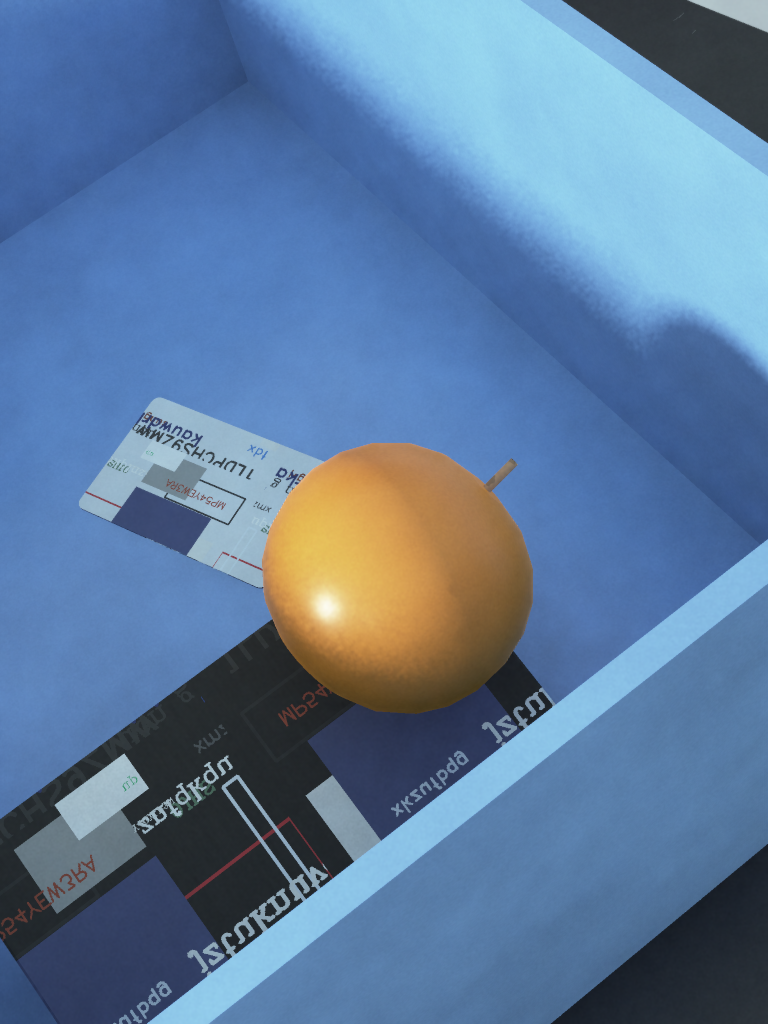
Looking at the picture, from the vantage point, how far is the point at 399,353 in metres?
0.536

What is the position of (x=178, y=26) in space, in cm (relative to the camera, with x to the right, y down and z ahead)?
(-8.5, -20.2, 59.2)

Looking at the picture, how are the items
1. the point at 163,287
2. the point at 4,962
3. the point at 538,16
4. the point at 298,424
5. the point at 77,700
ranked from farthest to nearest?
the point at 163,287, the point at 298,424, the point at 77,700, the point at 4,962, the point at 538,16

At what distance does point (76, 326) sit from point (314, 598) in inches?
10.65

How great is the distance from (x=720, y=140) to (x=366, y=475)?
116mm

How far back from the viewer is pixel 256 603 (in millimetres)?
492

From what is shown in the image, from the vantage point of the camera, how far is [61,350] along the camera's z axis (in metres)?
0.571

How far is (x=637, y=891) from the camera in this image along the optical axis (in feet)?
1.202

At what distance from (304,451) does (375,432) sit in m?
0.027

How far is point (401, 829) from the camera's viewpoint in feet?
0.866

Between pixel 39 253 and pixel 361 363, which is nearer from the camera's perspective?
pixel 361 363

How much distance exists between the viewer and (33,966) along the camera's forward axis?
1.259 feet

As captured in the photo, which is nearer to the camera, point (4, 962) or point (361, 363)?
point (4, 962)

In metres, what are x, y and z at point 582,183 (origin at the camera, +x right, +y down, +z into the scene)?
(0.057, -0.095, 0.411)

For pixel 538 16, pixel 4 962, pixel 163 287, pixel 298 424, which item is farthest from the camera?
pixel 163 287

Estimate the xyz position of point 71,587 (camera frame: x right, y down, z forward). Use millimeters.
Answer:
(-112, 27, 510)

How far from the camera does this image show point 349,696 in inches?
14.20

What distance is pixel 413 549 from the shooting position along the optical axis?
341 mm

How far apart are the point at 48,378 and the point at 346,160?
0.150 m

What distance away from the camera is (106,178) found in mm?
618

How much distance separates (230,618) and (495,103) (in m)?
0.192

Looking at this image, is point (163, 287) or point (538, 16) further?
point (163, 287)

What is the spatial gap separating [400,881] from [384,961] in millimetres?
32
